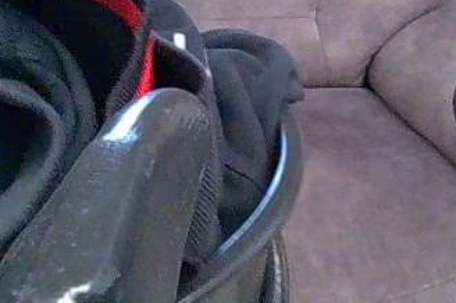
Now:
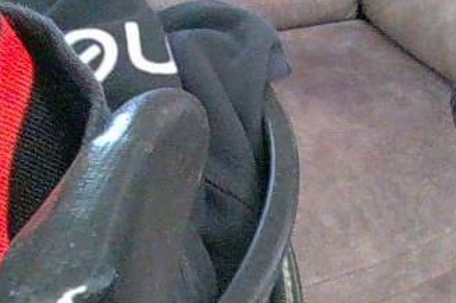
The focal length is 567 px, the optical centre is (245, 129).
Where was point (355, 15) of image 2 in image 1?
[361, 84]
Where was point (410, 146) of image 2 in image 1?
[399, 205]
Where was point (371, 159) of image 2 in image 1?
[361, 211]
